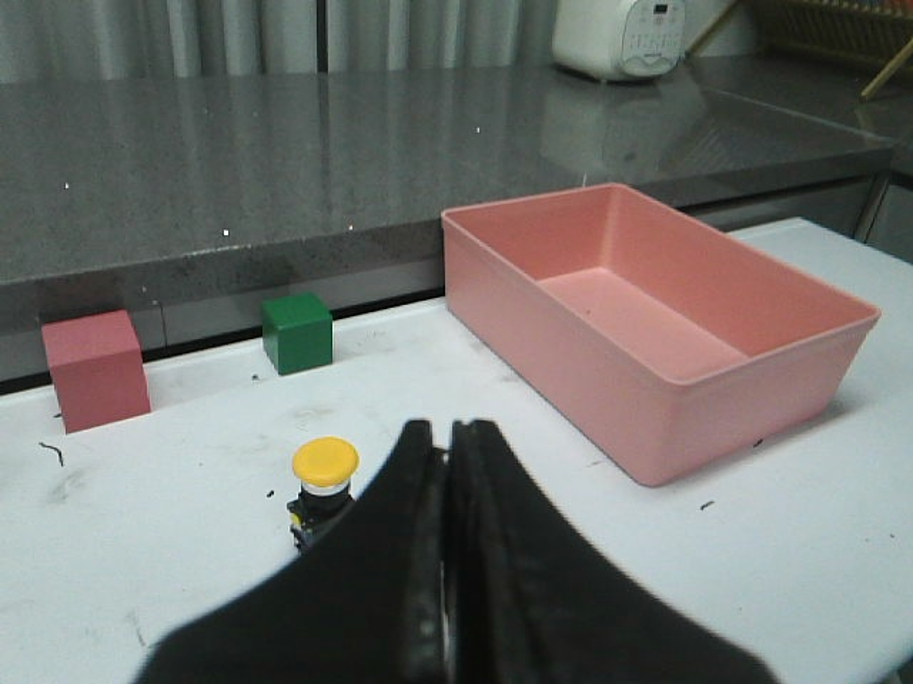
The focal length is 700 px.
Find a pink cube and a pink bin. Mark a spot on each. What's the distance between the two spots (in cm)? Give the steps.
Pink cube: pixel (93, 349), depth ≈ 50.9 cm
Pink bin: pixel (676, 342), depth ≈ 69.3 cm
Difference across the image ≈ 47.9 cm
Depth difference = 69.3 - 50.9 = 18.4 cm
Straight-line distance = √(difference across the image² + depth difference²) = √(47.9² + 18.4²) = 51.3 cm
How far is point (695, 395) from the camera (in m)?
0.466
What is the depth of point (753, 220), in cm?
97.9
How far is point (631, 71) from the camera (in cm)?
124.6
